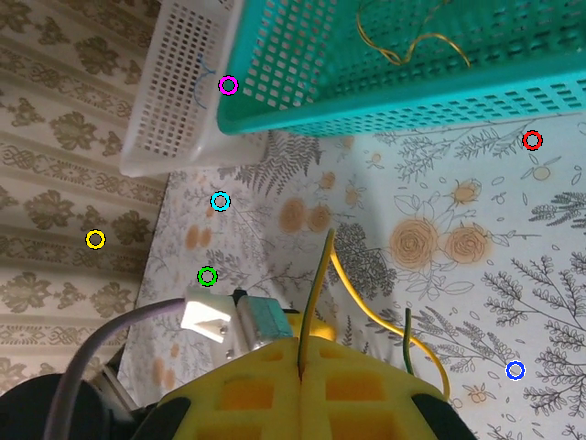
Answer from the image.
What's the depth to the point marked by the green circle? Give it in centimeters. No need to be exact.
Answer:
around 48 centimeters
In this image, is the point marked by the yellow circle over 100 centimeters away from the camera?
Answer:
no
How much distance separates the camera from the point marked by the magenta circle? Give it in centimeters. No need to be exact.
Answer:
around 34 centimeters
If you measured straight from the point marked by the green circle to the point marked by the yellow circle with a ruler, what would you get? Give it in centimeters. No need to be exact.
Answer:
around 30 centimeters
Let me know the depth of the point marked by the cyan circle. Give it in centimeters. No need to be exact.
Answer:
around 51 centimeters
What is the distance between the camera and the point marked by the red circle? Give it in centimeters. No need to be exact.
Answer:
around 24 centimeters
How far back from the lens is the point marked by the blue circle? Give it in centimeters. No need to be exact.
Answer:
around 21 centimeters
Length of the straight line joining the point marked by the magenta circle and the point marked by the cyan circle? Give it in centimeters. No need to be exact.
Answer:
around 20 centimeters
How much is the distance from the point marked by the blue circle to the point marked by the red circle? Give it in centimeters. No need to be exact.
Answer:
around 15 centimeters
